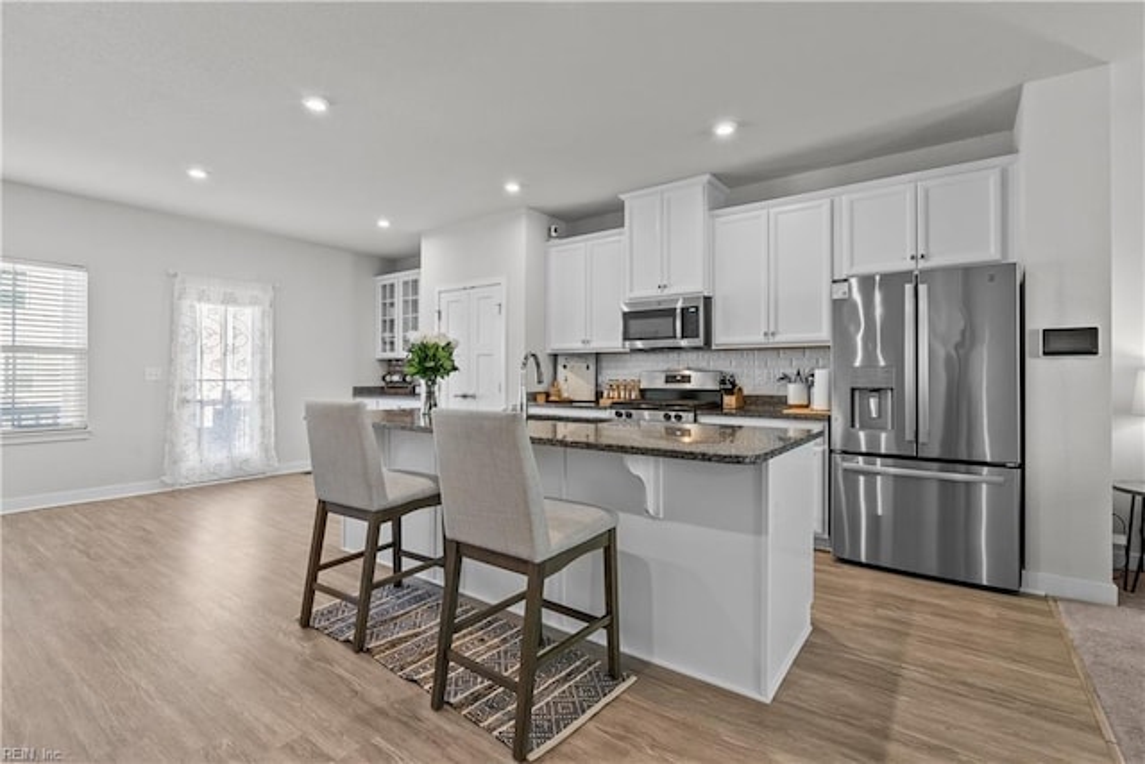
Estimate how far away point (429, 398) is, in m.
3.038
